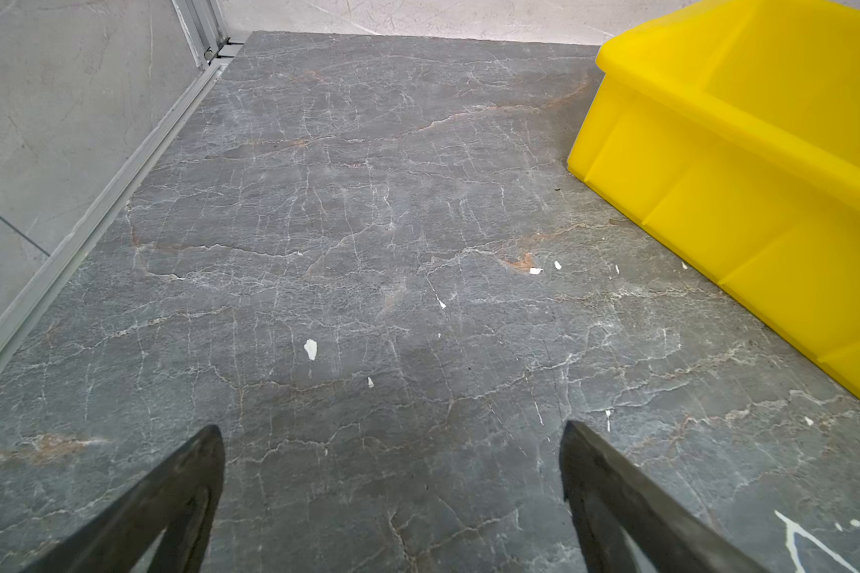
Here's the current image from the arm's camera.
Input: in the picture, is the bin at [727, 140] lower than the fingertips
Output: No.
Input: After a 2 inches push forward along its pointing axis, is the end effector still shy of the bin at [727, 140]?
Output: Yes
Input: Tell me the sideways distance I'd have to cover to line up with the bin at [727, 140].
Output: 156 millimeters right.
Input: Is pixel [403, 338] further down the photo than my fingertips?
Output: No.
